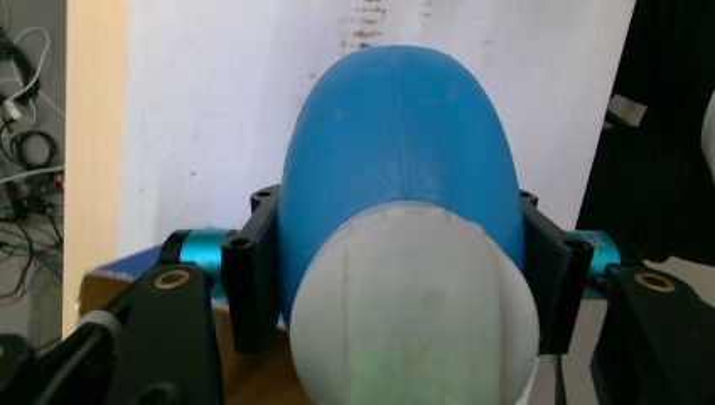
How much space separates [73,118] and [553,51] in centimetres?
54.3

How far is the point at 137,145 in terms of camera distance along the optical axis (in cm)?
41.7

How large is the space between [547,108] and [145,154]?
1.419 feet

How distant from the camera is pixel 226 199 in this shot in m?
0.41

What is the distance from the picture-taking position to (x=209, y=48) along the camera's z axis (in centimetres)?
38.6

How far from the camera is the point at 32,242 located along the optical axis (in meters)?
1.28

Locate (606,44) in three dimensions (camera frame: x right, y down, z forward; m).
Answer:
(0.231, -0.147, 0.337)

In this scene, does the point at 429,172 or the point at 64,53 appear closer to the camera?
the point at 429,172

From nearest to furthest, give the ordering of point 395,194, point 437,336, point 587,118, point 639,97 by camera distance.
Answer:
point 437,336 → point 395,194 → point 587,118 → point 639,97

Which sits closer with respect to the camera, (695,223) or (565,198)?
(565,198)

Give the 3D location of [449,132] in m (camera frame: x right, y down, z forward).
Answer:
(0.020, -0.016, 0.081)

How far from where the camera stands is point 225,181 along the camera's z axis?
407 mm

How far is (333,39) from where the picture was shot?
368mm

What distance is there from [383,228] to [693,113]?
0.57 meters

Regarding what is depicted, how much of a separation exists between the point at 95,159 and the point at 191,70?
17.5cm

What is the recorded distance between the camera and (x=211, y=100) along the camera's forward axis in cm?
39.5

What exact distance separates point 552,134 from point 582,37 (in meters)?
0.09

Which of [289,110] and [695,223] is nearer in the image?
[289,110]

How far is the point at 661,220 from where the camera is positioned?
45.1cm

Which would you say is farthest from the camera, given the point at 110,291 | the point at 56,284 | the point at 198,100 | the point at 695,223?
the point at 56,284

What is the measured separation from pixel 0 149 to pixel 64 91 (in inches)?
11.60

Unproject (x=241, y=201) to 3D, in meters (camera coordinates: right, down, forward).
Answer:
(-0.129, -0.001, 0.408)

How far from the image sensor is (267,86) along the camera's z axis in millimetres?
384
